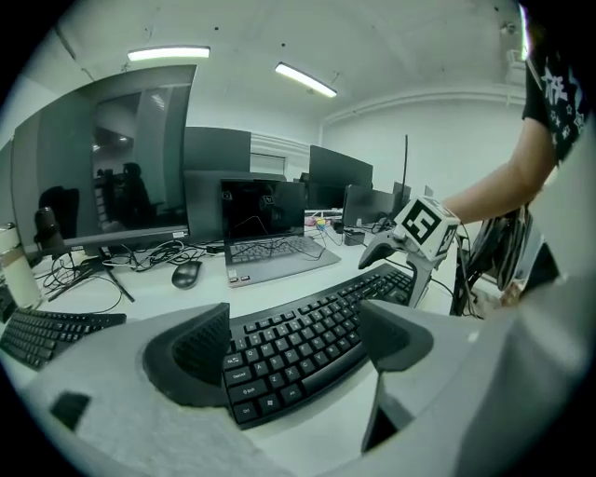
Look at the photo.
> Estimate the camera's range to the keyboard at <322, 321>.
7.4 inches
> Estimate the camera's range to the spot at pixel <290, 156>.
137.0 inches
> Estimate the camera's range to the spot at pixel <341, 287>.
10.6 inches
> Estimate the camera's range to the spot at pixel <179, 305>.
7.8 inches
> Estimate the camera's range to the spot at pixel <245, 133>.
21.4 inches
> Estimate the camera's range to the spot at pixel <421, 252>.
7.3 inches
